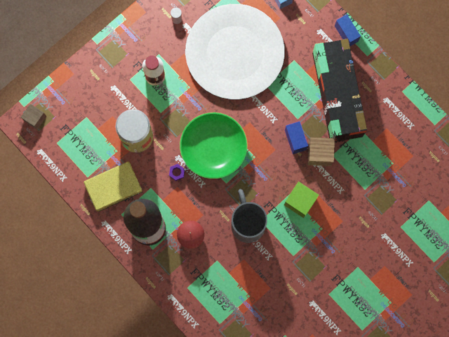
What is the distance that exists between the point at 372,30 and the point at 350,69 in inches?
41.18

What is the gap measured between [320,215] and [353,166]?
0.445 ft

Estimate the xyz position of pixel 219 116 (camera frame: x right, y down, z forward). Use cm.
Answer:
(-1.0, -11.5, 218.9)

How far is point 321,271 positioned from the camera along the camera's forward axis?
7.074 ft

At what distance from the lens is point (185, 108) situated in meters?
2.223

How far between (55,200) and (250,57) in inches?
42.11

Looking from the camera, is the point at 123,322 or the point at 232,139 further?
the point at 123,322

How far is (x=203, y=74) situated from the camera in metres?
2.224

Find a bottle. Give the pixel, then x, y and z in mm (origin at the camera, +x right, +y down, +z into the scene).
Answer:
(153,70), at (-154, -214, 2144)

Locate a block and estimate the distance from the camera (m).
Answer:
(296, 137), 2.162 m

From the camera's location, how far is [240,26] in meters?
2.254

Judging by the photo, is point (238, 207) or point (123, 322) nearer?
point (238, 207)

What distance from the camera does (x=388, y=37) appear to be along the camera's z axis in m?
3.164

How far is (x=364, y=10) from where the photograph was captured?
10.435ft

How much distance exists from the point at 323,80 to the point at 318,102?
78 mm

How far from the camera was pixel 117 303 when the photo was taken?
300.5cm

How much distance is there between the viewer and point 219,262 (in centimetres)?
215.9

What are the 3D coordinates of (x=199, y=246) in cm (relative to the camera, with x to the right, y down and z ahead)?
(-5.5, 17.1, 216.6)

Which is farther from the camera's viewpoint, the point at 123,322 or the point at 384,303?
the point at 123,322
